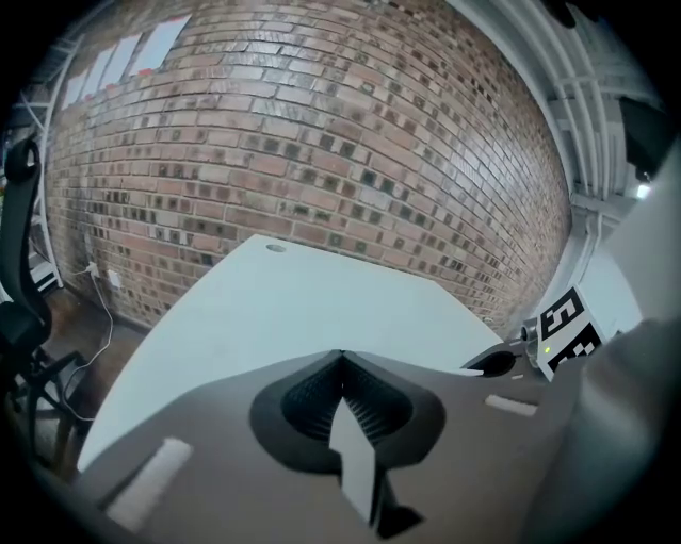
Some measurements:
Q: distance between the brick wall at (319, 129) and the table at (287, 303)?
Roughly 51.4 cm in a straight line.
The spot at (330, 282) to the spot at (248, 336), how far?
The distance is about 22.1 cm.
Need the farther of the table at (287, 303) and the brick wall at (319, 129) from the camera.
The brick wall is the more distant one.
What's the z-distance of the spot at (330, 282) from the camera?
Approximately 36.3 cm.
Find the distance between the spot at (391, 245) and the spot at (311, 207).
Looks like 33.9 cm.
how much further is the spot at (443, 168) than the spot at (248, 336) from the cam
Looks like 34.4 cm.
Please report how much more distance separates the camera from the spot at (391, 245) than from the spot at (311, 207).
About 11.9 cm.
